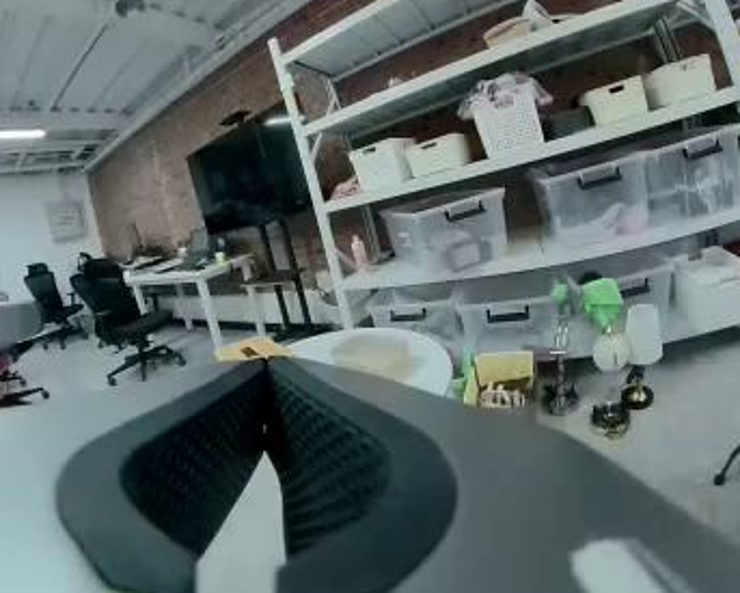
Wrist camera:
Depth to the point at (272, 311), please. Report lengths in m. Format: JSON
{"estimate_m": 2.76}
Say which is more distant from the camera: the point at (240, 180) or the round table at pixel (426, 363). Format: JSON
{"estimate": "point at (240, 180)"}
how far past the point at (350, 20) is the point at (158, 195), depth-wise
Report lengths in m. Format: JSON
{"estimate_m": 1.79}
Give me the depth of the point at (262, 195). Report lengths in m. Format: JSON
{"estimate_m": 1.92}
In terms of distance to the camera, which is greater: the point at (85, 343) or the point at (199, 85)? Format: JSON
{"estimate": "point at (85, 343)"}
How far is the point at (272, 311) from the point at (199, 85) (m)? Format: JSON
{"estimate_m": 2.18}
